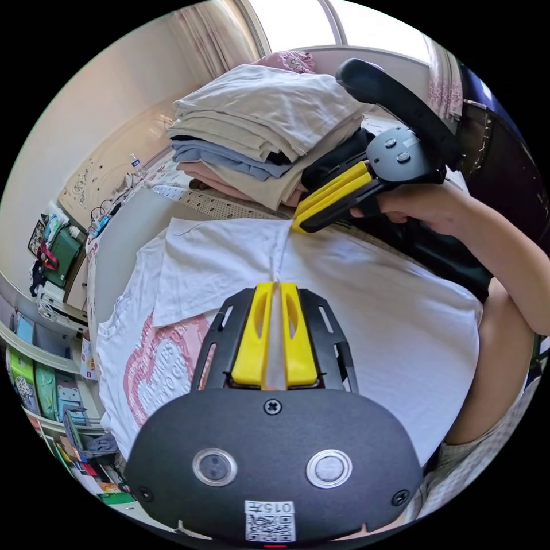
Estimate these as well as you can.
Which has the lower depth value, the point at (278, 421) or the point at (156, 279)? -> the point at (278, 421)
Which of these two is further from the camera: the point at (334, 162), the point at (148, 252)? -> the point at (148, 252)
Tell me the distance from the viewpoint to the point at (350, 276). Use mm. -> about 176 mm
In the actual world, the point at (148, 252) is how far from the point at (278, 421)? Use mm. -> about 435 mm
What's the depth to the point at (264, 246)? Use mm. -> about 223 mm
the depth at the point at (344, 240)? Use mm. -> about 205 mm
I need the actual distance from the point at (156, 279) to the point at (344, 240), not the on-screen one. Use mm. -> about 343 mm
